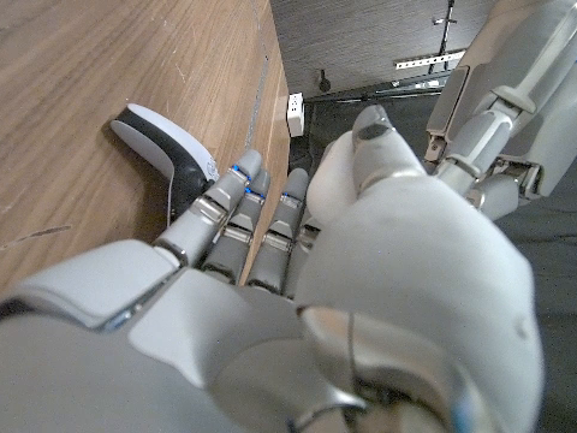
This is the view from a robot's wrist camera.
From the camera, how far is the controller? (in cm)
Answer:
The depth is 20.5 cm.
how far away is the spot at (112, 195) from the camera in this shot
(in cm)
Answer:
That's 19.5 cm.
